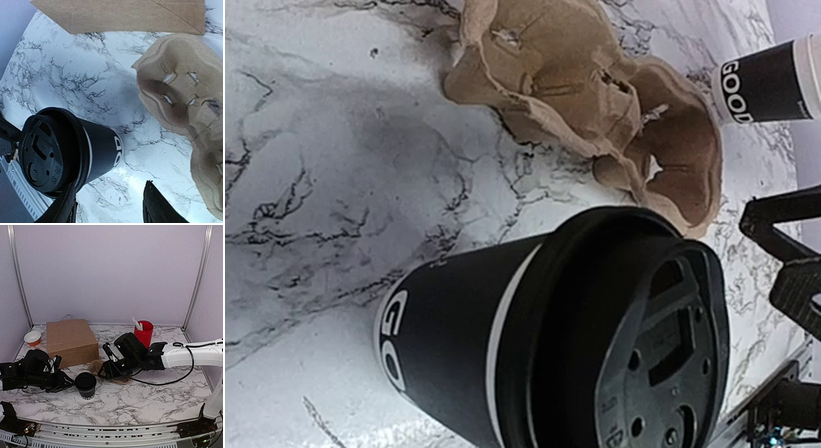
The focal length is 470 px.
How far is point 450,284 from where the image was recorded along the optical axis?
13.9 centimetres

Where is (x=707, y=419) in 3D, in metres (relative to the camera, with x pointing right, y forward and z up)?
(0.059, 0.132, -0.061)

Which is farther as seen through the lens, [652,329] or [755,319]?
[755,319]

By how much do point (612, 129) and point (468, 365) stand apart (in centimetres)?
17.0

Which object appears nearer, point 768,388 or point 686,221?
point 686,221

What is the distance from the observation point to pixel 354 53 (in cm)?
18.8

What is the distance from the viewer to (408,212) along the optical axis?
20.1 centimetres

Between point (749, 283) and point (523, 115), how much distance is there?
13.72 inches

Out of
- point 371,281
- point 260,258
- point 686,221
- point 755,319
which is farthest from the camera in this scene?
point 755,319

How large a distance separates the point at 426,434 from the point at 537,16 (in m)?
0.213

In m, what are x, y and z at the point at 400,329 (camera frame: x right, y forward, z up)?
(-0.041, 0.150, -0.035)

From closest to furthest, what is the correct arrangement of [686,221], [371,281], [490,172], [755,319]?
1. [371,281]
2. [490,172]
3. [686,221]
4. [755,319]

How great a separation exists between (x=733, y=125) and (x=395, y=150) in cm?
38.8

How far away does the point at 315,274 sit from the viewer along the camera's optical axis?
170 millimetres

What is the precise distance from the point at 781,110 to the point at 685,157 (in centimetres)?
16.4

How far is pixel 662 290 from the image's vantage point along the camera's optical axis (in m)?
0.113

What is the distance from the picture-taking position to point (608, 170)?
268mm

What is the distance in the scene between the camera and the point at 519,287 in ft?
0.368

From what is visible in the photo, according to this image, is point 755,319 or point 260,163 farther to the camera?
point 755,319

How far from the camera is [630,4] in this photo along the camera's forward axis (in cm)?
34.2

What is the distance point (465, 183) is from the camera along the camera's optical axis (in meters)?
0.223

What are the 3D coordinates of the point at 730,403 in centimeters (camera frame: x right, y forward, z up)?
(21.0, 41.5, -17.9)

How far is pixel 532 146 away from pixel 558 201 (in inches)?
1.39
